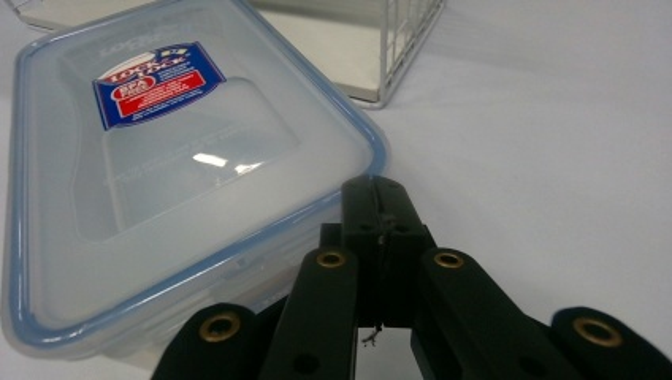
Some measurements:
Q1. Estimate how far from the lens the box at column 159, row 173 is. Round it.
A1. 21 cm.

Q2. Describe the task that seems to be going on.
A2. The gripper seems to be reaching for the edge of a plastic food container.

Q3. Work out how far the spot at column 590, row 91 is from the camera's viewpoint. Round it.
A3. 23 cm.

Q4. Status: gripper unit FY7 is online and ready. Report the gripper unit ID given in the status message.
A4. FY7

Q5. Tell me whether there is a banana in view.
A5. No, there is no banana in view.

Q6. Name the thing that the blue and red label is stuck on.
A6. The clear plastic lid

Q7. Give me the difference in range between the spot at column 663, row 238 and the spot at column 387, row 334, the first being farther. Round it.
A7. 2 cm.

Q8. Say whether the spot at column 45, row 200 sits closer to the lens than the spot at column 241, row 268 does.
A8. No.

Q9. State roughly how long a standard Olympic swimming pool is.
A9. 50 meters

